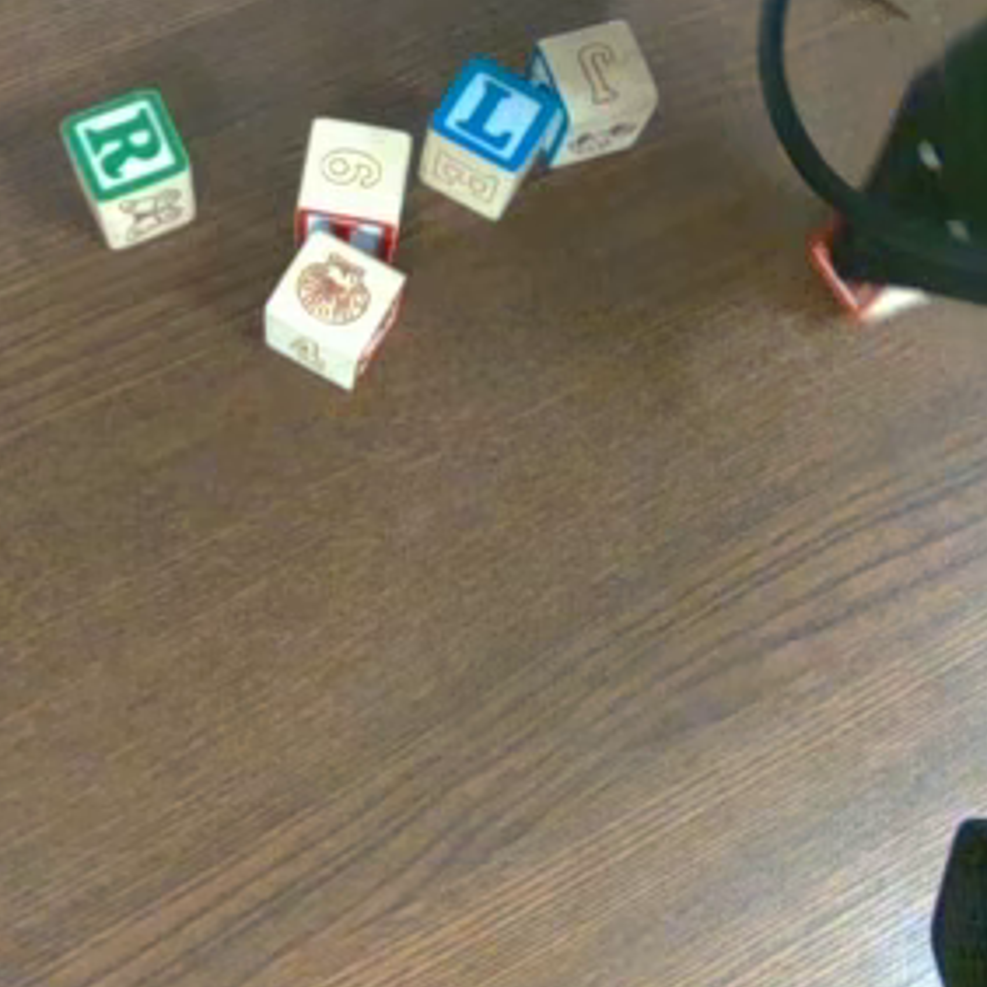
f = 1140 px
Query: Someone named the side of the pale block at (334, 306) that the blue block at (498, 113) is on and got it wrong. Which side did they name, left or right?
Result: left
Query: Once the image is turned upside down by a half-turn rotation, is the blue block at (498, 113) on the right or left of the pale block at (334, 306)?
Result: left
